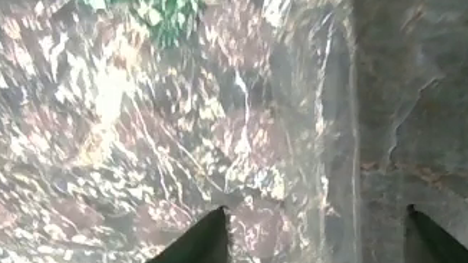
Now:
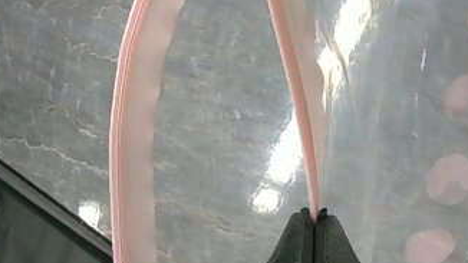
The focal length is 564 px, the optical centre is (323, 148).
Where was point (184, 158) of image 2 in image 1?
out of view
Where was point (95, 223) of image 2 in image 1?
out of view
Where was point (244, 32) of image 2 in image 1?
out of view
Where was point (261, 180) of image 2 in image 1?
out of view
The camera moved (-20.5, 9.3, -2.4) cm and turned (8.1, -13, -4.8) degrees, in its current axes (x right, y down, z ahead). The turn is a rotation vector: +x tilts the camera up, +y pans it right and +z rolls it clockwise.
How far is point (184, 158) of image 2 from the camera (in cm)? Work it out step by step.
Same point in image 1: out of view, so can't triangulate
Estimated depth: about 37.6 cm
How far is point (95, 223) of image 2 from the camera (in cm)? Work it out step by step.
Same point in image 1: out of view, so can't triangulate
Estimated depth: about 41.3 cm
